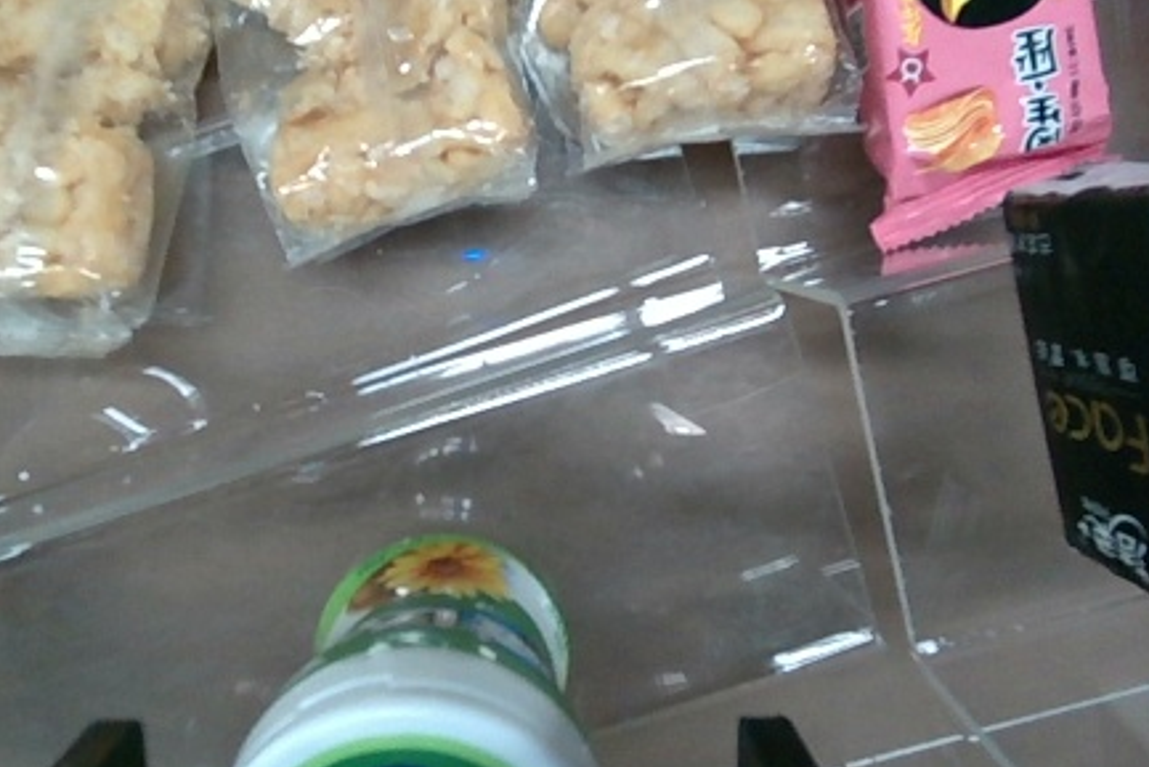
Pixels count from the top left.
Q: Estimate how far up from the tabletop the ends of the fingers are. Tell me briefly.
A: The drop is 14 cm.
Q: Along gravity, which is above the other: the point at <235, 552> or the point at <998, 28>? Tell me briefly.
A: The point at <998, 28> is higher.
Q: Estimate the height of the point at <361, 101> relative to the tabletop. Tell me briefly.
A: It's 5 cm up.
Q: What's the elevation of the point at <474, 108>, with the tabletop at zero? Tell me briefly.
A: Its height is 5 cm.
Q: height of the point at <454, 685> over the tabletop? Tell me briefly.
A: It's 16 cm up.
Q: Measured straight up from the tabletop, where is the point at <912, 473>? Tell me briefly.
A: Its height is 0 cm.
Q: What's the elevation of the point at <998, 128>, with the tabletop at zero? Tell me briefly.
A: It's 6 cm up.
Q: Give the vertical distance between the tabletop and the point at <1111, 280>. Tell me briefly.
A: Its height is 13 cm.
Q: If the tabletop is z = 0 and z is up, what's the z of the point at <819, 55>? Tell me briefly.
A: It's 6 cm up.
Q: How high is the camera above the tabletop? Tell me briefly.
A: It's 29 cm up.
